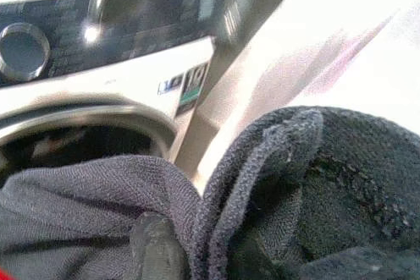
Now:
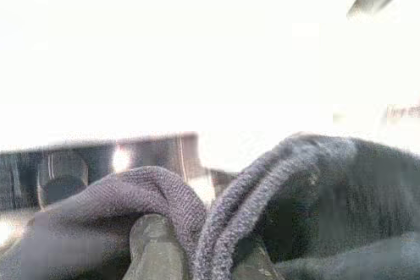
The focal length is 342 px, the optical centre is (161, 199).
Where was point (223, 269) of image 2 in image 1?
moved
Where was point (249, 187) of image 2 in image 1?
moved
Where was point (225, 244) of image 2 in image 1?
moved
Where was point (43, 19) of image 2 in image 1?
out of view
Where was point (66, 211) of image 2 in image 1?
moved
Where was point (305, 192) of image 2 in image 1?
on the gripper
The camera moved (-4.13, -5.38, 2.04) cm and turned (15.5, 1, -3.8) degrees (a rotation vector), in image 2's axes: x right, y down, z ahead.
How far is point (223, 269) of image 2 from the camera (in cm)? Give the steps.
Match in image 1: it moved, so can't triangulate
Depth by eye ~ 6.3 cm
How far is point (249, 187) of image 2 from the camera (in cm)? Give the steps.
Match in image 1: it moved, so can't triangulate
Depth by eye ~ 6.8 cm
